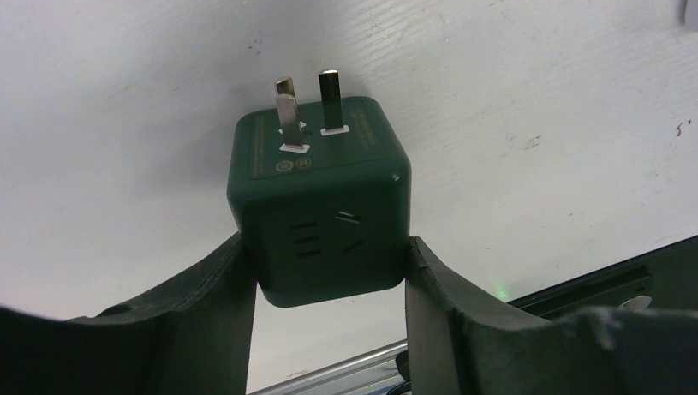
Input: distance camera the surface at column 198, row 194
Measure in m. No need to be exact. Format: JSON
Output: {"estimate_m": 0.17}
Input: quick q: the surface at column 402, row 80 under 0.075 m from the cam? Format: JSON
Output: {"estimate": false}
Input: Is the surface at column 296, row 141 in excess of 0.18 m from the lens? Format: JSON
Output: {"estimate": false}
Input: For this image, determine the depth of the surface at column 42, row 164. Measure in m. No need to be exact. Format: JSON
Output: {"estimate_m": 0.15}
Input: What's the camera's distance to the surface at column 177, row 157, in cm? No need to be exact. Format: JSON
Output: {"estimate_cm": 16}
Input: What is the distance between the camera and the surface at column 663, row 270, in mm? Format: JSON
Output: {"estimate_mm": 275}
